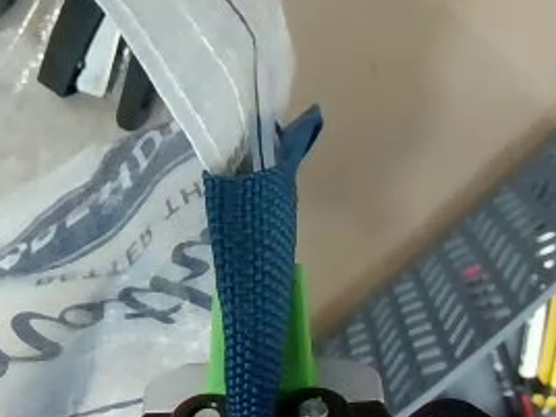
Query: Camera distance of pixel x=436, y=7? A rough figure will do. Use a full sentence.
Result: Pixel x=436, y=7 sits 0.37 m from the camera.
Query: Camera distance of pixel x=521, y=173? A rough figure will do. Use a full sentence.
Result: Pixel x=521, y=173 sits 0.39 m from the camera.
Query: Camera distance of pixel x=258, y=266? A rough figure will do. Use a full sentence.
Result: Pixel x=258, y=266 sits 0.11 m from the camera.
